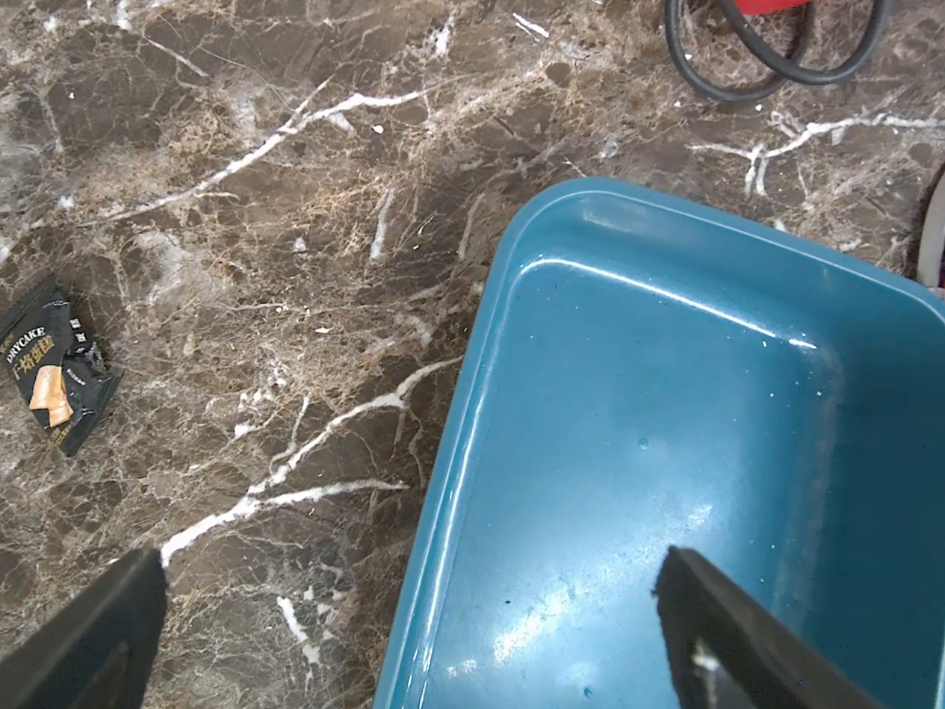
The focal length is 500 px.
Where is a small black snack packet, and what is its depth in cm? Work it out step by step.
Position in the image: (55, 372)
Endpoints: (16, 303), (95, 425)
Span in pixels = sqrt((95 - 16)^2 + (425 - 303)^2) = 145 px
Physical span ≈ 7.8 cm
Distance from the camera = focal length * physical span / span in pixels = 500 * 7.8 / 145 = 26.9 cm
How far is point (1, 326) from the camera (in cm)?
27.8
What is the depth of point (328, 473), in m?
0.287
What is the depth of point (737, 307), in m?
0.301
